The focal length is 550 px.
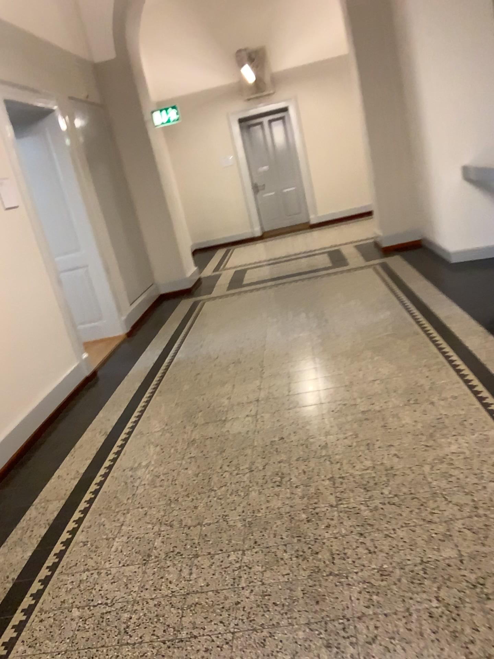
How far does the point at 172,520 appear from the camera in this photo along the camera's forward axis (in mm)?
2504

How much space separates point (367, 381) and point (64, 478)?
1.90 m

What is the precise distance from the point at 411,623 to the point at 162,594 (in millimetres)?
909

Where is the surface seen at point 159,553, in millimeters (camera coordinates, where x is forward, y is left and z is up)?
(2297, 369, -943)

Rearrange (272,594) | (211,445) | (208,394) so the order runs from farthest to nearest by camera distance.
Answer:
1. (208,394)
2. (211,445)
3. (272,594)

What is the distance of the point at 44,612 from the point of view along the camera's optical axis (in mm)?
2123

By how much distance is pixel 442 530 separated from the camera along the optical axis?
6.76ft

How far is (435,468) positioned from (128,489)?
152 centimetres

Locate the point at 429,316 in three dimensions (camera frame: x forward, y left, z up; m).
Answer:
(4.35, -1.44, 0.09)

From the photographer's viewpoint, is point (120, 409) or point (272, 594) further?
point (120, 409)

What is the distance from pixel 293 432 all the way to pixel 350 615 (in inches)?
51.5

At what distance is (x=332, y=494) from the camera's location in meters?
2.42

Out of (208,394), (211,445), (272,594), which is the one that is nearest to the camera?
(272,594)

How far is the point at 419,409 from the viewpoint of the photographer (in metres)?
2.96

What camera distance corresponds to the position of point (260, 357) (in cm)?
431

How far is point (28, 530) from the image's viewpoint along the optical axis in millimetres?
2686

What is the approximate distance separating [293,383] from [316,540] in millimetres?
1597

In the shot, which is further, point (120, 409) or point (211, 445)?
point (120, 409)

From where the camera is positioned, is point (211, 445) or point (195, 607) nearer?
point (195, 607)

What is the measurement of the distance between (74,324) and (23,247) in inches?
39.6

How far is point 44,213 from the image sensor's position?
4.83 metres

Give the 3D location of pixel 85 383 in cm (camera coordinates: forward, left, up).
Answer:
(465, 138, -47)

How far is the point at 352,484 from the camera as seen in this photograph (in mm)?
2463
